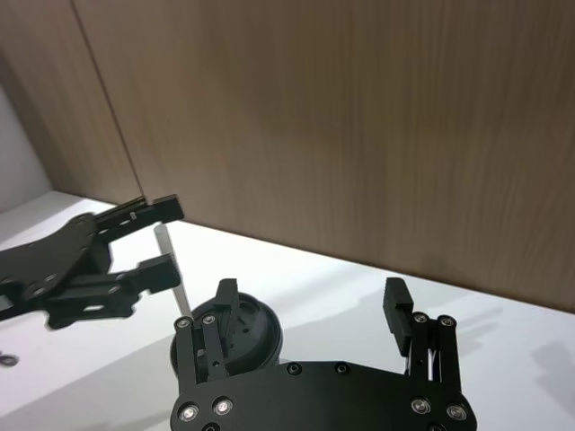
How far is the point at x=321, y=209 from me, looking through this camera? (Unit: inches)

About 19.5in.

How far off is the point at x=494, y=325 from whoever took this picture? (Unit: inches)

About 15.3in.

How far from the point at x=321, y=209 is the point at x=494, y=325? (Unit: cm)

About 24.9cm.

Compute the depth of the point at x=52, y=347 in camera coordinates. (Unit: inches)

About 16.6in.

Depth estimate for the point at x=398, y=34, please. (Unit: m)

About 0.334m.

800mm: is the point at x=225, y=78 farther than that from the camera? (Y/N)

N.

